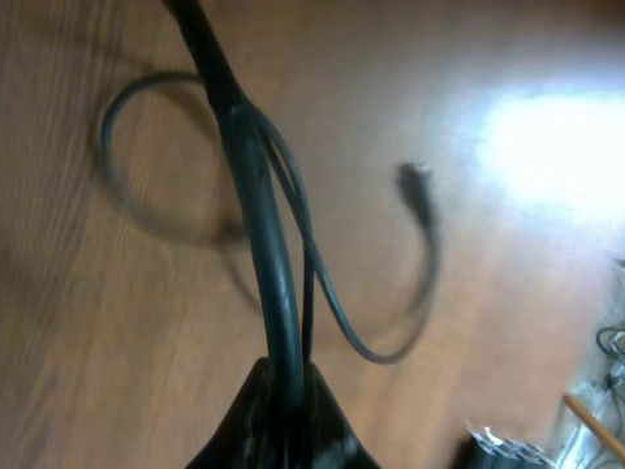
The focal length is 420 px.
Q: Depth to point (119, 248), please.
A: 28.6 cm
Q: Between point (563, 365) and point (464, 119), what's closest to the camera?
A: point (464, 119)
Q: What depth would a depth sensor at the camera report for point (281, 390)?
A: 7.9 cm
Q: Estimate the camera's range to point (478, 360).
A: 34.2 cm
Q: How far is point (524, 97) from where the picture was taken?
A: 29.8 cm
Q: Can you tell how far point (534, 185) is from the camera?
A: 31.3 cm
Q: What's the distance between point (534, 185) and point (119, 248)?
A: 29.9 cm
